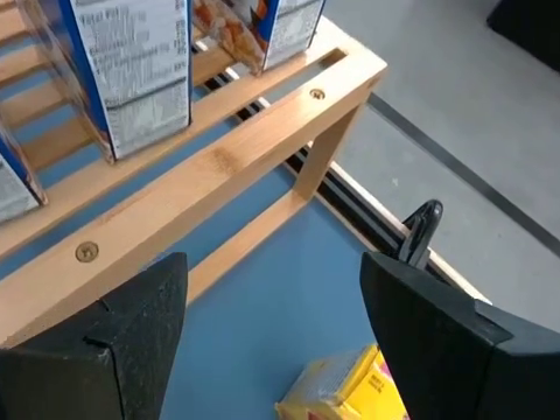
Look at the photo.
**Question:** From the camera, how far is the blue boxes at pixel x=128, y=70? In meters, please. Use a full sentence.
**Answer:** The blue boxes at pixel x=128, y=70 has a depth from the camera of 0.12 meters.

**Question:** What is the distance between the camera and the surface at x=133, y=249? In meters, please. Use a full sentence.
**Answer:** In this image, the depth of the surface at x=133, y=249 is roughly 0.15 meters.

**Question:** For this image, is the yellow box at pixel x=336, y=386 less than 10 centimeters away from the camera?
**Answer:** nope

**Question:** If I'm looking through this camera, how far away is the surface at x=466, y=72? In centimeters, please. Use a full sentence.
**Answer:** From the lens, the surface at x=466, y=72 is about 188 centimeters away.

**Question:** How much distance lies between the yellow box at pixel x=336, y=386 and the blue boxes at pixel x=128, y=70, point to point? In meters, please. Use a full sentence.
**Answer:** A string stretched from the yellow box at pixel x=336, y=386 to the blue boxes at pixel x=128, y=70 would measure 0.17 meters.

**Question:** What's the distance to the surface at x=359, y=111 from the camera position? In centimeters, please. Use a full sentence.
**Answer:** The camera sees the surface at x=359, y=111 at a depth of 26 centimeters.

